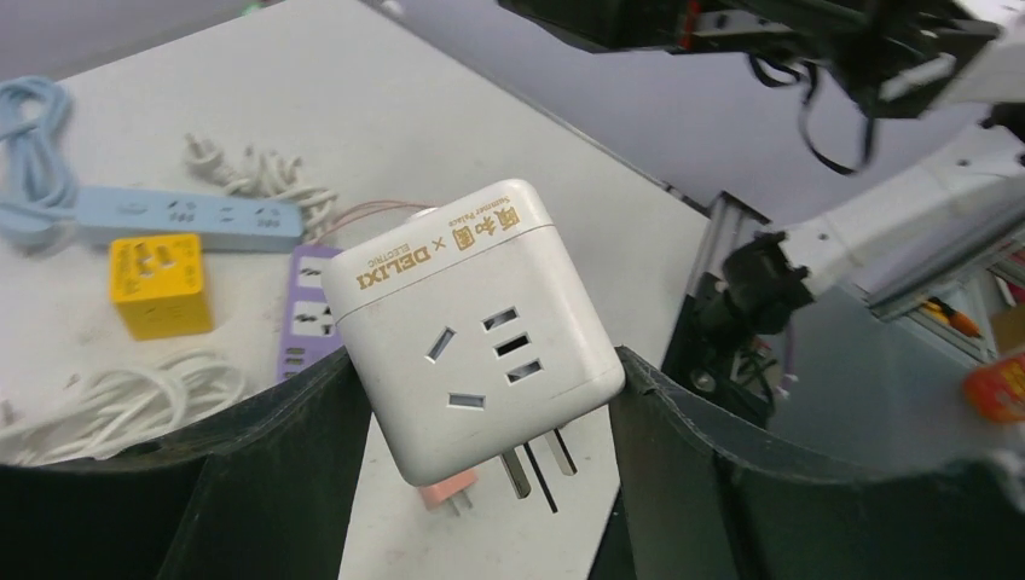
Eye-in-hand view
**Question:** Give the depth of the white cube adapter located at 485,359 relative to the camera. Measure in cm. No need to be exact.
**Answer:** It's 12 centimetres away.

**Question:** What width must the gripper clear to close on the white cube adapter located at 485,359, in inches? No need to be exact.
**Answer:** It measures about 2 inches.

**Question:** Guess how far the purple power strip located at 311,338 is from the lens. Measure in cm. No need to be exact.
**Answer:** Approximately 44 centimetres.

